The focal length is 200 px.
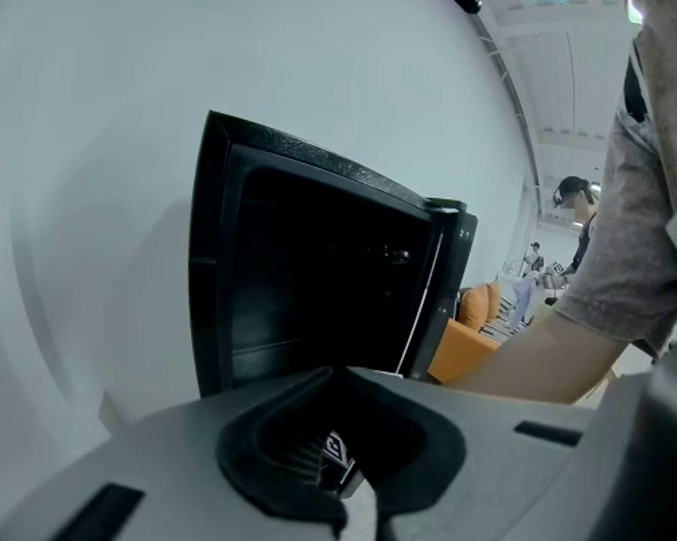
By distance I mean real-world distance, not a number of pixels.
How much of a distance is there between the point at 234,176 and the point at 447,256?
0.335 meters

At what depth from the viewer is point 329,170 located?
0.178m

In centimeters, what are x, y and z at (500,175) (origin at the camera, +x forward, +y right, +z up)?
(153.9, 152.9, 90.2)

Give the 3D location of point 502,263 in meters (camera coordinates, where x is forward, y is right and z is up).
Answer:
(2.439, 2.324, 0.111)

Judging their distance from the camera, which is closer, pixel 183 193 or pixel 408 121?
pixel 183 193

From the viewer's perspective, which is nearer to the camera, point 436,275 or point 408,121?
point 436,275

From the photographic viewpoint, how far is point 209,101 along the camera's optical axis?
1.148ft

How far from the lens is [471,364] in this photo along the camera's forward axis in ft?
3.234

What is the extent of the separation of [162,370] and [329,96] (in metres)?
0.997

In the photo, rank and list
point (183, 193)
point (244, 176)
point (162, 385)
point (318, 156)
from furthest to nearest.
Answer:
point (162, 385) → point (183, 193) → point (318, 156) → point (244, 176)

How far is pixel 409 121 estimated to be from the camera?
0.720 meters

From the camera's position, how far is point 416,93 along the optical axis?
2.276 feet

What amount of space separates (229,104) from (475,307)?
5.663ft

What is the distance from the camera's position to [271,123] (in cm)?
45.3

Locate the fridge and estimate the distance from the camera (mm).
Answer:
(308,281), 566 mm

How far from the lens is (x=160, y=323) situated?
44.9 cm

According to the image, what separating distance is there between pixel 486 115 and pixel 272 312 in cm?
194.1

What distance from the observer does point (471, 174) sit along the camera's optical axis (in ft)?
3.826
